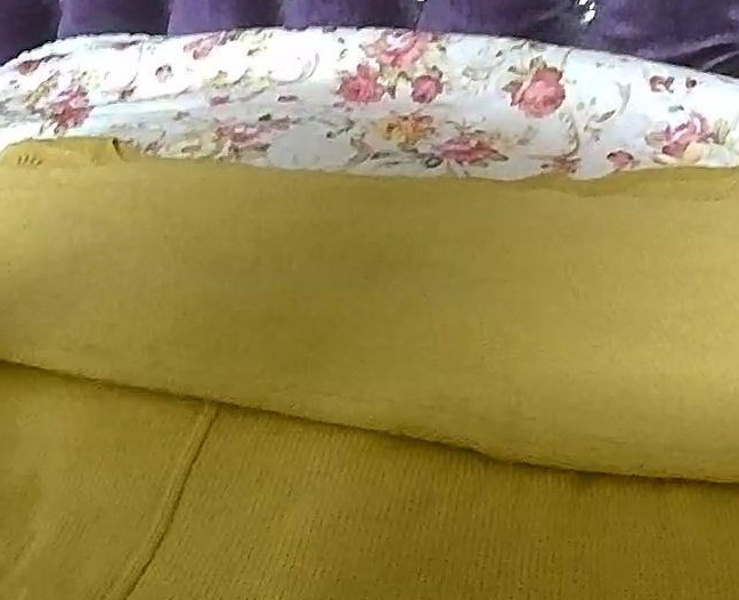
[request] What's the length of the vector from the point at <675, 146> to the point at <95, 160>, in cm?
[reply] 23.0 cm
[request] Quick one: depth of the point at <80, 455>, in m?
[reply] 0.179 m
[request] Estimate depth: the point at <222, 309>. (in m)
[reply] 0.223 m
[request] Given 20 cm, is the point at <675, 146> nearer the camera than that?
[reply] no
